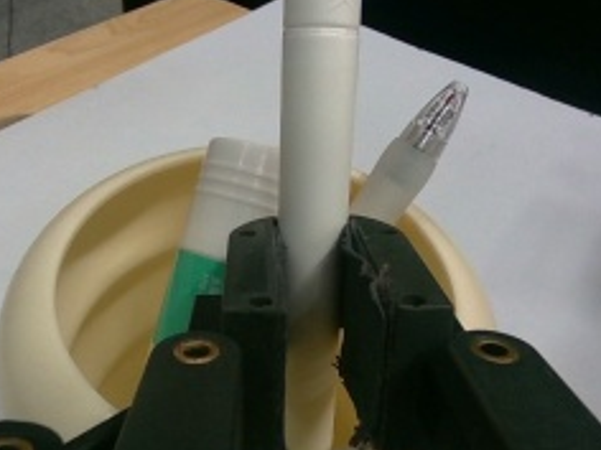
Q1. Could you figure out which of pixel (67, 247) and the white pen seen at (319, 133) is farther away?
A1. pixel (67, 247)

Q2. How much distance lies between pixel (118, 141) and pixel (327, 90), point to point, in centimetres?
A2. 24

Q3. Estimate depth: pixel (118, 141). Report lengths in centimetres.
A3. 30

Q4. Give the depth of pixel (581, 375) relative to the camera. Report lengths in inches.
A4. 9

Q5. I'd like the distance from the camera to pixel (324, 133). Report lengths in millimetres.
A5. 86

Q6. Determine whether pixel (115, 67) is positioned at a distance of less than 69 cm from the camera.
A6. yes

